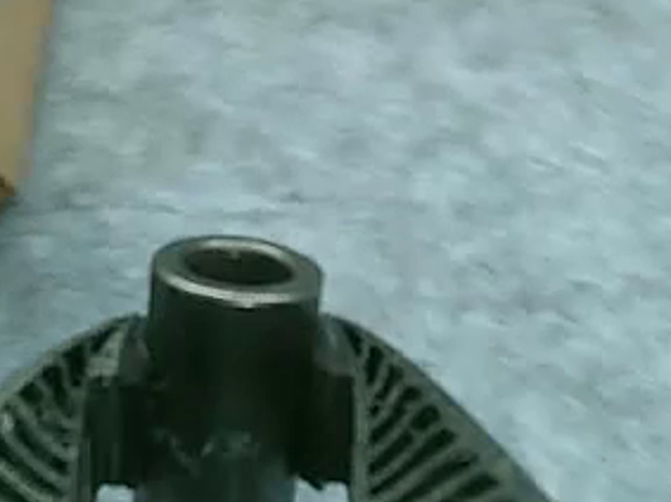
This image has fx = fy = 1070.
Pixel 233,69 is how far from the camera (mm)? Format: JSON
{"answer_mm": 232}

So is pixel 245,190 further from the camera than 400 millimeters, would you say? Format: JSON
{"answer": false}

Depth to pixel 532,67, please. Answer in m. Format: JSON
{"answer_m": 0.217}

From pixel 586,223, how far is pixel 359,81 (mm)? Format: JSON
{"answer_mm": 56}

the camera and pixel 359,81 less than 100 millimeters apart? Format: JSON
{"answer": false}

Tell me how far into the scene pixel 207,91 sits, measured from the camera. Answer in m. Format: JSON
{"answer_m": 0.231}

